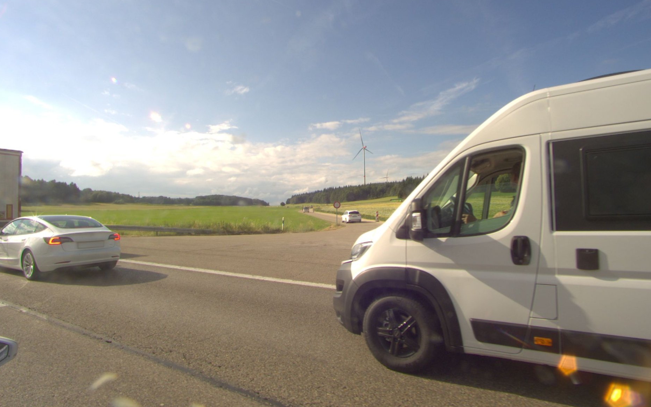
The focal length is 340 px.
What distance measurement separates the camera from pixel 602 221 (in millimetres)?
2419

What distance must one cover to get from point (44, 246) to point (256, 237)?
13.0m

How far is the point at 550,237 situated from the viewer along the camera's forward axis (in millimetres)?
2596

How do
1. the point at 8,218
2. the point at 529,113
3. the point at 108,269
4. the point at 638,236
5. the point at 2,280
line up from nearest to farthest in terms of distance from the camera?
the point at 638,236, the point at 529,113, the point at 2,280, the point at 108,269, the point at 8,218

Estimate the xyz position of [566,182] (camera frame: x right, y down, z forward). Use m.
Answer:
(1.79, -0.15, 2.57)

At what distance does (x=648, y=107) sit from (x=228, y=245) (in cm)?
1528

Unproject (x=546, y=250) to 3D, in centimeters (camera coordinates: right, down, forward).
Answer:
(167, 34, 260)

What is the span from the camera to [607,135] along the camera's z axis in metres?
2.50

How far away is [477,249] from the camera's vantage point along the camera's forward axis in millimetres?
2875

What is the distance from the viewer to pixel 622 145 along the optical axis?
2430mm

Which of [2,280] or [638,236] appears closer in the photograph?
[638,236]

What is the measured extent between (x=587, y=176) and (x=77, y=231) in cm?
935

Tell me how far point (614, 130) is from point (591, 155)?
0.74 ft

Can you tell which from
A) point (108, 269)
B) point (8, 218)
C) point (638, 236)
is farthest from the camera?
point (8, 218)

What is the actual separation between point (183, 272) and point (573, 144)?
8288 millimetres

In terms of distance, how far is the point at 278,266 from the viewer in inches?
369

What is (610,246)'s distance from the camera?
2420 millimetres

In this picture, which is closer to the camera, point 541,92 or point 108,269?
point 541,92

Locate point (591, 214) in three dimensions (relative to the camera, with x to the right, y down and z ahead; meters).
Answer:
(1.89, 0.08, 2.46)

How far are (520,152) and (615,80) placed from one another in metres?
0.76

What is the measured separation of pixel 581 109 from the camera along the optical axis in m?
2.61

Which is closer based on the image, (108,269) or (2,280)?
(2,280)

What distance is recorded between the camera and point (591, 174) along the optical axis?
8.11 ft
